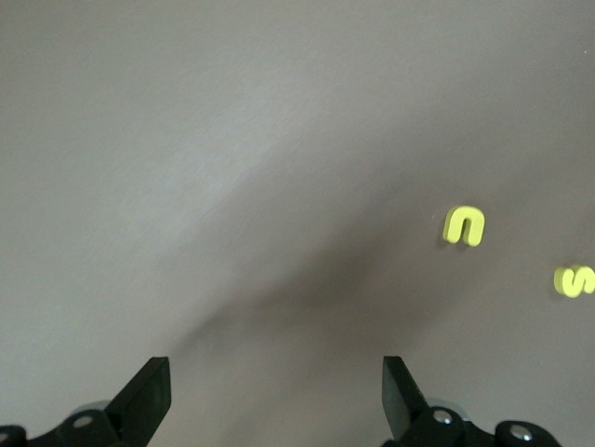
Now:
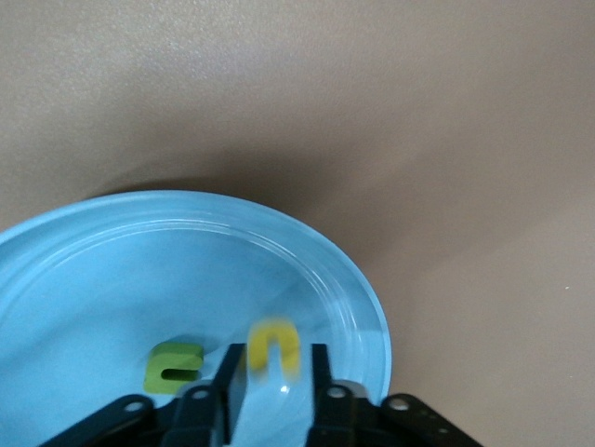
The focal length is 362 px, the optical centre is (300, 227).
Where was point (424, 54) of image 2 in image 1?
[187, 418]
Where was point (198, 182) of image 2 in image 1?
out of view
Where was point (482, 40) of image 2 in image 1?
[227, 399]
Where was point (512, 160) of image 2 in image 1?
out of view
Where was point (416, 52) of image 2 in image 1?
[181, 419]
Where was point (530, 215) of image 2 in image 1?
out of view
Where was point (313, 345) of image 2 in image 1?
on the gripper
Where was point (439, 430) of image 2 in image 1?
on the gripper
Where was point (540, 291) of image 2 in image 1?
out of view
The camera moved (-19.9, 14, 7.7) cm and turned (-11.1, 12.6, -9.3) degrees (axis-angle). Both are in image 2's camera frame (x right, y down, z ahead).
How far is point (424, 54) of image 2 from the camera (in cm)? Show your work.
Same point in image 1: (187, 418)
Lens distortion: small
Without the rotation = (187, 418) rotated by (11.1, -12.6, 9.3) degrees = (79, 323)
Disparity in x = 79 − 424 = -345 px
Pixels from centre = 79 − 300 = -221 px
Depth = (focal length × move right − pixels from centre × move ahead) ÷ disparity = (362 × (-19.9) − (-221) × 7.7) ÷ (-345) = (-7203.8 − (-1701.7)) ÷ (-345) = -5502.1 ÷ (-345) = 15.9 cm
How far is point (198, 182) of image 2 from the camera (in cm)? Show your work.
Same point in image 1: out of view, so can't triangulate
Estimated depth ≈ 15.1 cm
